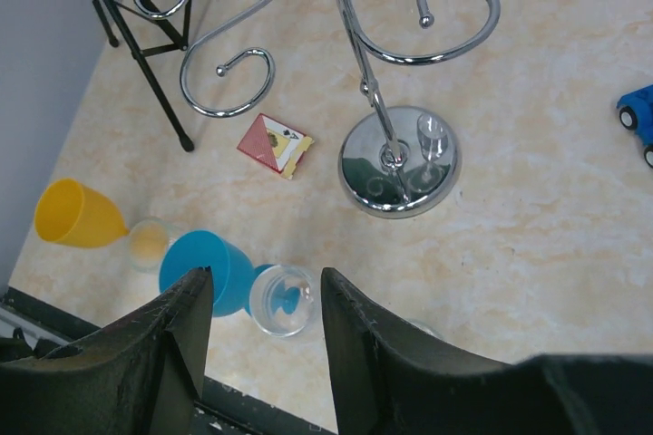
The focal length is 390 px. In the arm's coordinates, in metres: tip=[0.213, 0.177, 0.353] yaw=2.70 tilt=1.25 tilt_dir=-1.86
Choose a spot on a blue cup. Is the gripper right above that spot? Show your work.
Blue cup: at (200, 249)
Where the gripper would land: (386, 334)
Error right in the image ≈ -0.152 m
Error up in the image ≈ 0.073 m
Image right, in the arm's axes = (cos(yaw), sin(yaw)) = (cos(2.70), sin(2.70)) = (-0.904, 0.427)
Image up, in the arm's axes = (-sin(yaw), cos(yaw)) = (-0.427, -0.904)
Move = error right × image right + error up × image up = -0.152 × (-0.904, 0.427) + 0.073 × (-0.427, -0.904) = (0.106, -0.131) m
New position = tip + move = (0.213, 0.177) + (0.106, -0.131) = (0.319, 0.046) m
Length of the move = √(0.106² + (-0.131)²) = 0.169 m
Lined up (within 0.02 m)? 0.169 ≥ 0.02, so no
